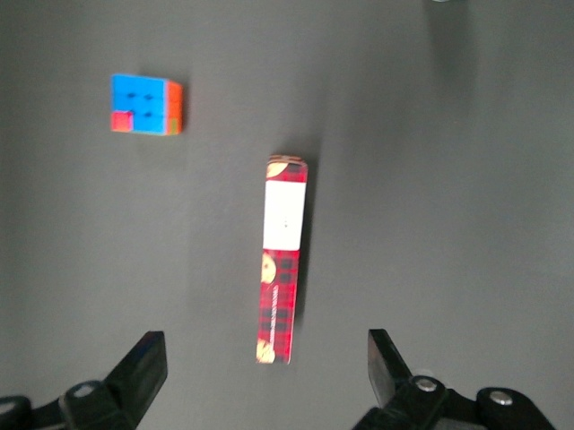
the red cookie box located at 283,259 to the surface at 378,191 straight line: 164 mm
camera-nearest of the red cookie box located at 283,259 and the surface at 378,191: The red cookie box located at 283,259
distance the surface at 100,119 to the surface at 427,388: 448 mm
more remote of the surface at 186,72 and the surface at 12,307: The surface at 12,307
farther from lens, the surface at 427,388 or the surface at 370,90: The surface at 370,90
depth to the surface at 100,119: 417 mm
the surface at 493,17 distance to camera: 404 mm
